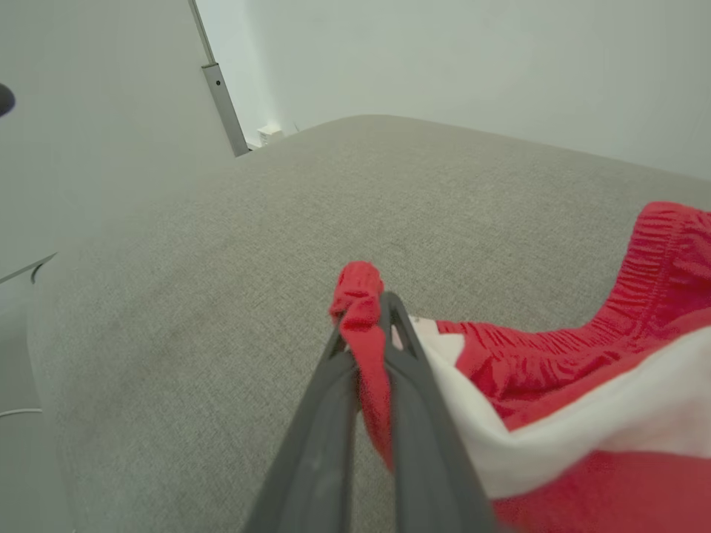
[request] Please report the distance between the lens and the spot at x=672, y=178.
[reply] 250 mm from the camera.
[request] hey which is further back, the spot at x=662, y=232 or the spot at x=138, y=509
[reply] It's the spot at x=138, y=509.
[request] Do you think the spot at x=162, y=405 or the spot at x=223, y=497 is closer to the camera?
[reply] The spot at x=223, y=497 sits closer.
[request] What distance is the spot at x=235, y=235 from the camera at?
[reply] Its depth is about 321 mm.
